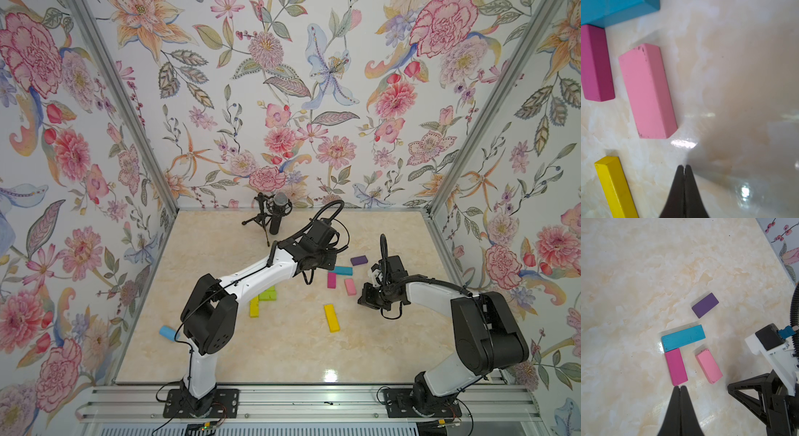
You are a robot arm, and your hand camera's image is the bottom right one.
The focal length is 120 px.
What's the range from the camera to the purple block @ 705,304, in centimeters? 27.9 cm
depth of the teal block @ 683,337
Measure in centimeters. 24.9 cm
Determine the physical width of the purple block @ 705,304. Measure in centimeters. 2.9 cm
